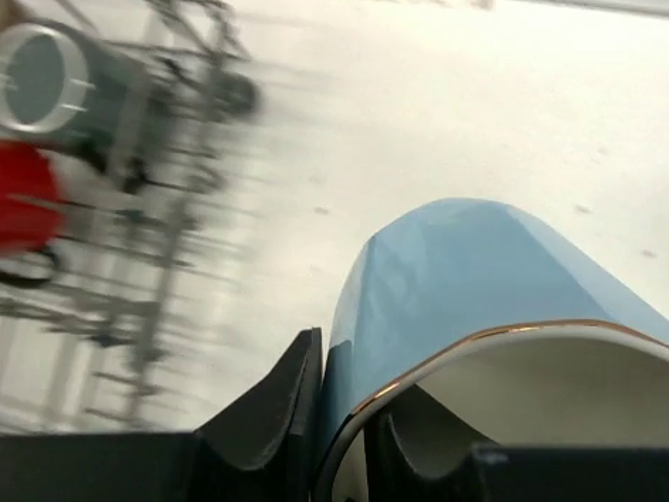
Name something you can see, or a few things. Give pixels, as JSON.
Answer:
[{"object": "light blue cup", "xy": [489, 284]}]

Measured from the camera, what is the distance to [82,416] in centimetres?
45.6

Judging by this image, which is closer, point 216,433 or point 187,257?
point 216,433

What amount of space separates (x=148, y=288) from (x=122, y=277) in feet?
0.082

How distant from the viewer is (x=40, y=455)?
3.3 cm

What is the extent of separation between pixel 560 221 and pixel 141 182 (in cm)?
31.6

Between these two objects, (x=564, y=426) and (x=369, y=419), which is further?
(x=564, y=426)

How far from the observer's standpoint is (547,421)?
15.3cm

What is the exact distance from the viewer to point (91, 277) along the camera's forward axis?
472 millimetres

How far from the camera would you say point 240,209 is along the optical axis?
46.2cm

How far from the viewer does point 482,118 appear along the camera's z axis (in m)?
0.434

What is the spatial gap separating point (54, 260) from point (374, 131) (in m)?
0.288

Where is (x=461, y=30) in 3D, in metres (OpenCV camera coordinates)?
(0.102, -0.178, 0.450)

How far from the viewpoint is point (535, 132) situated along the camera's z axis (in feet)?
1.393

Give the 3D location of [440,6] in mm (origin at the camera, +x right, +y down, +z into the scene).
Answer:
(87, -201, 458)

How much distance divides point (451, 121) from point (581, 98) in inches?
3.91

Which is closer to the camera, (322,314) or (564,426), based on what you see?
(564,426)

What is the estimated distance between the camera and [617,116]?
41.5cm
